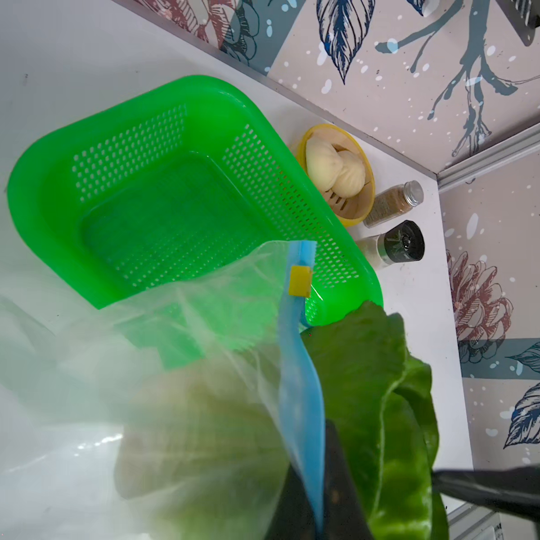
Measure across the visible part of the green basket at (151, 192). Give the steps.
True span ≈ 26.4 cm
Edges: (93, 304), (296, 161)
Span in the image = √((296 − 93)² + (304 − 161)²) = 248 px
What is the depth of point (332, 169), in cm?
45.2
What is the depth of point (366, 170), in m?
0.542
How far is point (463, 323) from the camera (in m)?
0.805
